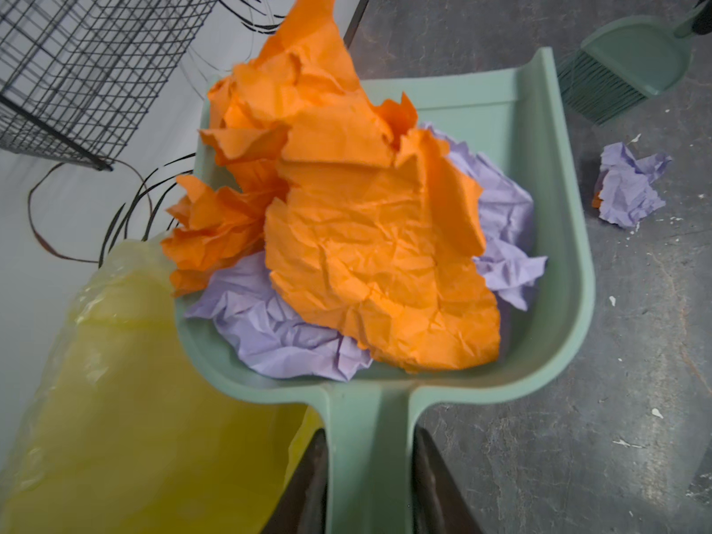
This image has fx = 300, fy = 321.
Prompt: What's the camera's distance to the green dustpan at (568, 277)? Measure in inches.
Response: 3.7 inches.

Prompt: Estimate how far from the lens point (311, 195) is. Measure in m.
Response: 0.087 meters.

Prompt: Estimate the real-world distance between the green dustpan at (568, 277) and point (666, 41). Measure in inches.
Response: 14.8 inches.

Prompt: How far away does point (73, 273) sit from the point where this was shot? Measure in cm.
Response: 36.3 centimeters.

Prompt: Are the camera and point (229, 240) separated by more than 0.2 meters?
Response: No.

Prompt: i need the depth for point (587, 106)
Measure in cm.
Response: 39.3 centimeters.

